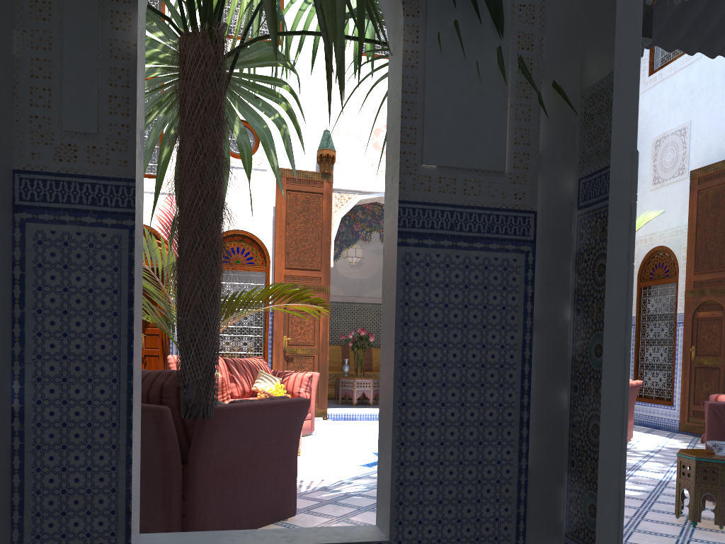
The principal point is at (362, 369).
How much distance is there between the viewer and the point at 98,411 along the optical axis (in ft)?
5.30

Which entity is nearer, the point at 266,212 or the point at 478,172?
the point at 478,172

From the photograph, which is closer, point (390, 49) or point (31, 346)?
point (31, 346)

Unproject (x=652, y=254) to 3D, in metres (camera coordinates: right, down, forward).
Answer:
(3.09, -1.23, 6.61)

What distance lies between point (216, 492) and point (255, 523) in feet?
0.90

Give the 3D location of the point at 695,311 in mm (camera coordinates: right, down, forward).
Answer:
(3128, -551, 5823)

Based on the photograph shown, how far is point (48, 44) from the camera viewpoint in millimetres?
1555

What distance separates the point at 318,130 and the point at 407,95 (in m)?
4.87

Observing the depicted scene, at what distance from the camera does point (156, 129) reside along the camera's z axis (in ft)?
9.25

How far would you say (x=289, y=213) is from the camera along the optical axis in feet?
20.3

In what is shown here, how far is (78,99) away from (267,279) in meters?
4.70

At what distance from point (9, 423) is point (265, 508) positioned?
3.95ft

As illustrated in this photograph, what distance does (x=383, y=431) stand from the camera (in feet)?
5.66

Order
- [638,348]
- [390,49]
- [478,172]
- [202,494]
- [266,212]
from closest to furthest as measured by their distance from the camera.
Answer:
[390,49] < [478,172] < [202,494] < [266,212] < [638,348]

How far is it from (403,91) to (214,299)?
865 millimetres

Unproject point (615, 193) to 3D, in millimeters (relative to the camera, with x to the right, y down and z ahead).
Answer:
(652, -454, 1597)

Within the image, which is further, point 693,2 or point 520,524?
point 693,2

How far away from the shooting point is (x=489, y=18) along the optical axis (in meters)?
1.80

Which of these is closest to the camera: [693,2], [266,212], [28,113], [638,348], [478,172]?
[28,113]

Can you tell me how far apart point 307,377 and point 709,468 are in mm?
3302

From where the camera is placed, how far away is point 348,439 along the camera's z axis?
5.25m

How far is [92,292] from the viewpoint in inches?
63.0

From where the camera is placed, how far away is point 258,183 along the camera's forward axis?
620 cm
